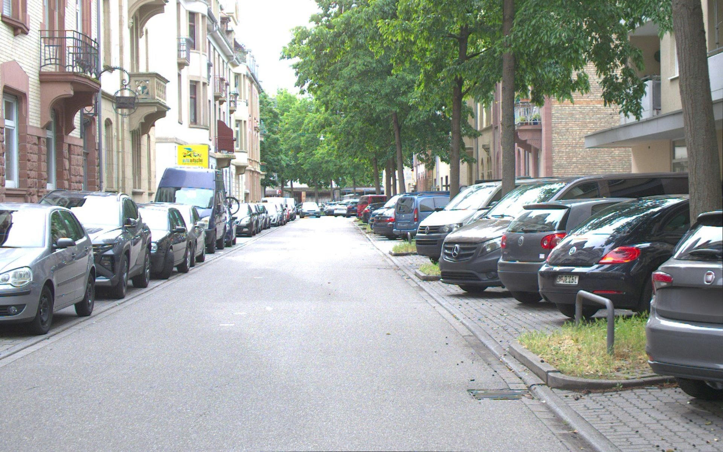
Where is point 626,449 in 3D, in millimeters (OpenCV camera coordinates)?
(1670, 1412, 8046)

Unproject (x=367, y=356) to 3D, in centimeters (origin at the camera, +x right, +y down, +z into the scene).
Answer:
(8, 132, 1272)

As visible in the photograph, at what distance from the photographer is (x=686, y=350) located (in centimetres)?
874

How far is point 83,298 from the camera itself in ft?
52.6

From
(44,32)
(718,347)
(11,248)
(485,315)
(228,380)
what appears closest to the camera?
(718,347)

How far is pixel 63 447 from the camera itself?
7902mm

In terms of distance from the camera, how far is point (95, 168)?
34.4m

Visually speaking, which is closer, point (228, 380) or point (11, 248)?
point (228, 380)

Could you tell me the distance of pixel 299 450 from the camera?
25.9 feet

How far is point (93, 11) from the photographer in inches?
1370

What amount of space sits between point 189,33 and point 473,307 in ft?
139

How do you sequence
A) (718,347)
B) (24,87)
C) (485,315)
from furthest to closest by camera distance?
(24,87) > (485,315) > (718,347)

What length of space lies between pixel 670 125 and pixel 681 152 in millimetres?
4949

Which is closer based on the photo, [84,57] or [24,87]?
[24,87]

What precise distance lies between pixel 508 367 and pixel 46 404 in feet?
14.2

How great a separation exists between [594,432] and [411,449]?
1386 mm

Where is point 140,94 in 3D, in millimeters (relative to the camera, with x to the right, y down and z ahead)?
(-7003, -4037, 41385)

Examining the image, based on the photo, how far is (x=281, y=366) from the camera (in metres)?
11.8

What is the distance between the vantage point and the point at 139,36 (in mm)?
41606

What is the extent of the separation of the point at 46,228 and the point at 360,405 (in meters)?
6.90

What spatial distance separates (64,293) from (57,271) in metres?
0.52

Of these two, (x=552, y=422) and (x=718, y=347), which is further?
(x=552, y=422)

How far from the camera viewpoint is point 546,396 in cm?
1021
